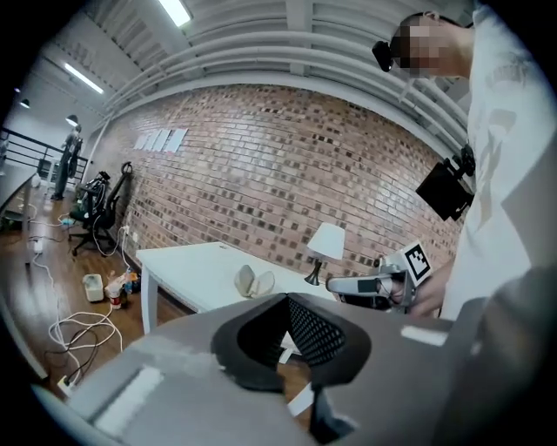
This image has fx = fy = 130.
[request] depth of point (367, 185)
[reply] 830 mm
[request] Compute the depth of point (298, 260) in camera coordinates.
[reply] 858 mm
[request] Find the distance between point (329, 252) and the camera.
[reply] 668 mm
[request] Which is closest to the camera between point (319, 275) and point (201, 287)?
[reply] point (201, 287)
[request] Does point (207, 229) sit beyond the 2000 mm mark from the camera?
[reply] no
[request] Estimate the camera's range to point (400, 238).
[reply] 800 mm
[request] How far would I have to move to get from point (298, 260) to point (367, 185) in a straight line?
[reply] 729 mm
